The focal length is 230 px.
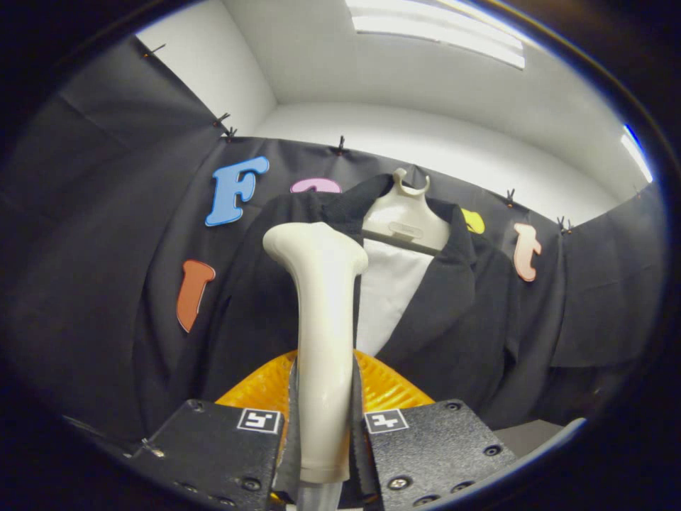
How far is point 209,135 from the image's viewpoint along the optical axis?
0.735 metres

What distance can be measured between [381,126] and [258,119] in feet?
3.487

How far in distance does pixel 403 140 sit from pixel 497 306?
1184 millimetres

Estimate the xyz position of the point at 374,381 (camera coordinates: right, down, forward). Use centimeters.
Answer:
(1.7, 6.8, 9.2)

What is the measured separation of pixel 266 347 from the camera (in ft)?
0.632

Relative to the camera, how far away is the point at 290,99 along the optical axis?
1.562 meters

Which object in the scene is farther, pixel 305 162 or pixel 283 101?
pixel 283 101

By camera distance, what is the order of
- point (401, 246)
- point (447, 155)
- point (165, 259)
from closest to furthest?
point (401, 246) < point (165, 259) < point (447, 155)

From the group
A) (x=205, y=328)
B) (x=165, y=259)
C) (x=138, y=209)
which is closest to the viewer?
(x=205, y=328)

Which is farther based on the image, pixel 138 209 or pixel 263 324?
pixel 138 209

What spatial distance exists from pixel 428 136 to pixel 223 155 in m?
1.099

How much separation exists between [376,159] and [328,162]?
20.7 centimetres

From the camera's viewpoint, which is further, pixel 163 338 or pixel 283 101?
pixel 283 101

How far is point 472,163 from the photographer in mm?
961

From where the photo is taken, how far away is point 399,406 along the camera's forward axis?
0.227 ft

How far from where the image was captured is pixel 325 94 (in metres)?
1.457

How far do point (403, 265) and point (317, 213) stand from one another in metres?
0.122

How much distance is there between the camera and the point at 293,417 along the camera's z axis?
6.2 centimetres

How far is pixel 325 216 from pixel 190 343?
0.232 meters

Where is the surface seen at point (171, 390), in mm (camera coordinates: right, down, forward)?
(-200, 186, 164)

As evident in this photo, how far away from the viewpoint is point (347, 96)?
143.7cm

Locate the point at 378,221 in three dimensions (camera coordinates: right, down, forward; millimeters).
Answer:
(49, -50, 290)

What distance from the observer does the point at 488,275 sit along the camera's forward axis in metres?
0.260
